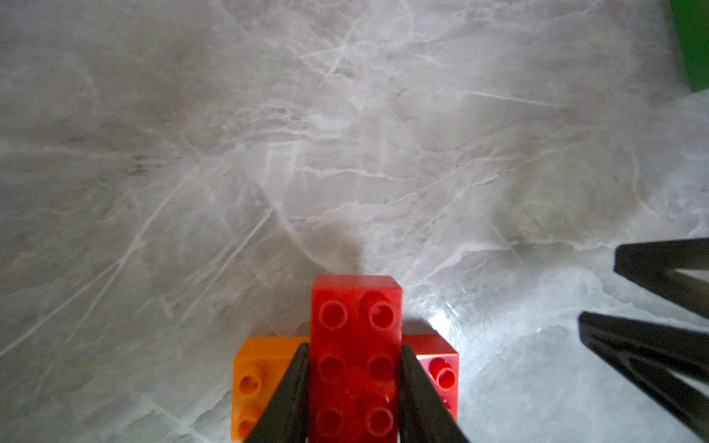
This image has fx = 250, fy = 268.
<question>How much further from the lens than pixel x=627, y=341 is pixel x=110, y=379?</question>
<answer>3.2 cm, approximately.</answer>
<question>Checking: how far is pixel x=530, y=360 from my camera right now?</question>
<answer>That's 13.5 cm.</answer>
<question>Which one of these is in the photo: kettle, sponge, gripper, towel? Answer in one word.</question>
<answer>Gripper</answer>
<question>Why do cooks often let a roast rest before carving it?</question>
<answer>Resting helps the meat keep more of its juices when it is cut.</answer>
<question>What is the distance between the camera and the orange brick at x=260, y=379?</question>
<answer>The depth is 10.1 cm.</answer>
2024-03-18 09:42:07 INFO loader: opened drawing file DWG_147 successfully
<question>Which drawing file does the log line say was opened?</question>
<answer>DWG_147</answer>
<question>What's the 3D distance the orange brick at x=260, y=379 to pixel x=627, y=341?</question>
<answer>Somewhere around 13.0 cm.</answer>
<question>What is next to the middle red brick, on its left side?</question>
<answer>An orange brick is next to it on the left.</answer>
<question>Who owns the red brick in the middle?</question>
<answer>I can't tell from the photo who owns it.</answer>
